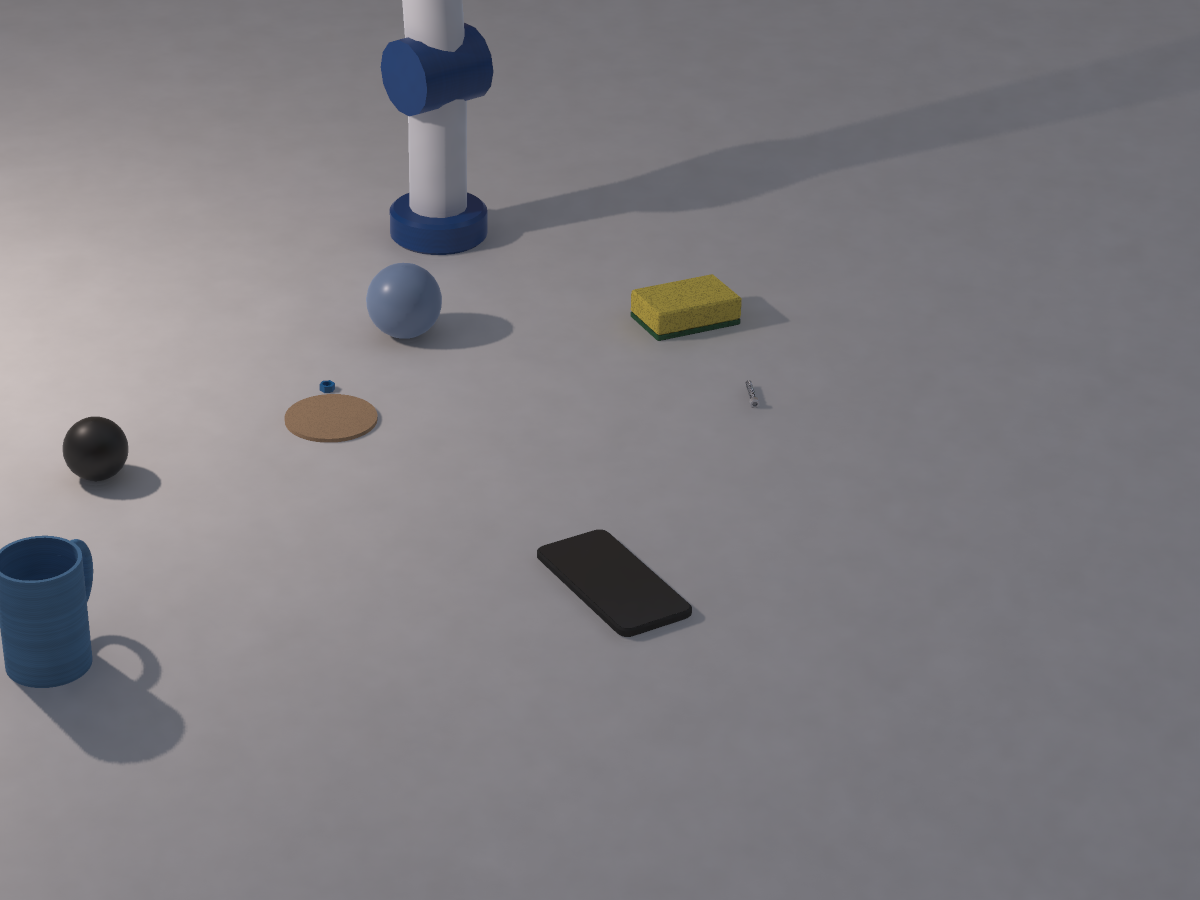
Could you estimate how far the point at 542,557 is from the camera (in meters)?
1.950

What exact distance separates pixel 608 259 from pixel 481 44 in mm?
262

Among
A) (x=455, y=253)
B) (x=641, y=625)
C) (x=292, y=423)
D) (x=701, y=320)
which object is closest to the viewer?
(x=641, y=625)

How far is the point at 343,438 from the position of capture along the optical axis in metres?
2.123

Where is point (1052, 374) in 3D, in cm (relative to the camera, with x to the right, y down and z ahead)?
(44.1, -7.4, 227.3)

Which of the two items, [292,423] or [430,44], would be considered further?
[430,44]

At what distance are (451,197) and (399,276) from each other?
8.97 inches

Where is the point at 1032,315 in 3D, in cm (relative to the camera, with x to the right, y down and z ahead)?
(44.2, -13.7, 238.4)

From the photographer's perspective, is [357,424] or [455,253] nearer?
[357,424]

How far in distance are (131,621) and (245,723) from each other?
17.1cm

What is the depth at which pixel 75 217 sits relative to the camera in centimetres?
253.4

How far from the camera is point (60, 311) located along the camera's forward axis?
2.337 m

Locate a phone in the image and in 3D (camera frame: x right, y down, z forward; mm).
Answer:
[614,583], at (12, 110, 1916)

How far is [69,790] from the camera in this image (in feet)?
5.502

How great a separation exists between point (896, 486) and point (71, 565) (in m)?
0.731

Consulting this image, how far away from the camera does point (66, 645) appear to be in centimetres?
177.4

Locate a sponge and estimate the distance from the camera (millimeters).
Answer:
(685, 307), 2312 millimeters

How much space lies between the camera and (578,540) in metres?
1.972

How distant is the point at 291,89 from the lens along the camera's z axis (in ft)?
9.443
